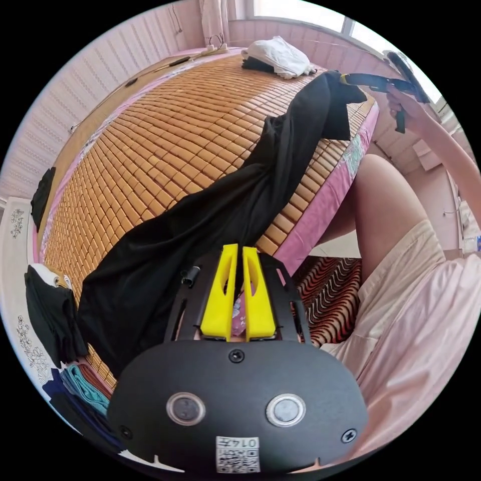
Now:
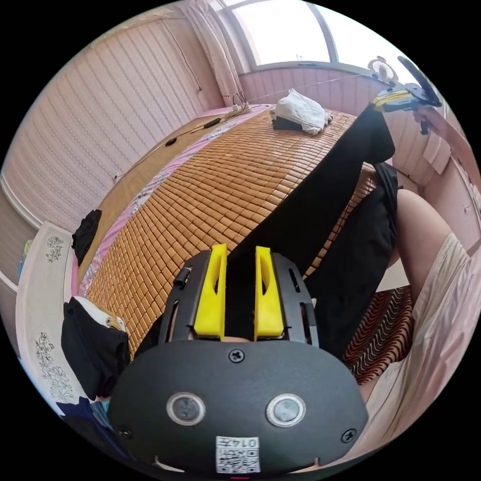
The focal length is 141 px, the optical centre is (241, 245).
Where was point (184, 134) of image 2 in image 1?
[147, 73]
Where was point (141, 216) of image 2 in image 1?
[84, 165]
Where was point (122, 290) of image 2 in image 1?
[66, 246]
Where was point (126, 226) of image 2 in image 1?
[71, 178]
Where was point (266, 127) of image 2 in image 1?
[234, 66]
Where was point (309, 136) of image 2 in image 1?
[281, 79]
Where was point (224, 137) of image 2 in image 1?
[184, 74]
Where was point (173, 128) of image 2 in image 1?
[140, 68]
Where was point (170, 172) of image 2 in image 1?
[118, 114]
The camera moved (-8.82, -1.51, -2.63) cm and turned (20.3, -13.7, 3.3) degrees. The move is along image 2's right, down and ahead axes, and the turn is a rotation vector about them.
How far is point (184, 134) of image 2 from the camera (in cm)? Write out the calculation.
In image 1: (147, 73)
Lens distortion: too large to triangulate
Depth ≈ 84.5 cm
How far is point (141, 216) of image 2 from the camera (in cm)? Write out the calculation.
In image 1: (84, 165)
Lens distortion: too large to triangulate
Depth ≈ 47.6 cm
